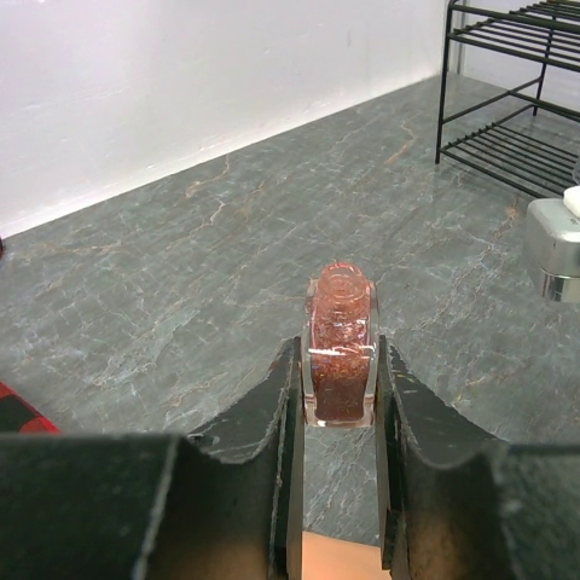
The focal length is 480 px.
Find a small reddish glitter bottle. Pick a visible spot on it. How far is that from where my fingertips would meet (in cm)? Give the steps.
Where the fingertips would meet: at (345, 350), depth ≈ 14.9 cm
Small reddish glitter bottle: at (340, 337), depth ≈ 12.3 cm
Ahead = object depth - fingertip depth = 12.3 - 14.9 = -2.6 cm
Right of the fingertips ≈ -0.1 cm
Down from the fingertips ≈ -0.7 cm
Straight-line distance = sqrt(ahead^2 + right^2 + down^2) = sqrt((-2.6)^2 + (-0.1)^2 + (-0.7)^2) = 2.7 cm
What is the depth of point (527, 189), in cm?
49.6
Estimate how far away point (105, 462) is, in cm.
3.3
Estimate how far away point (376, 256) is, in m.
0.444
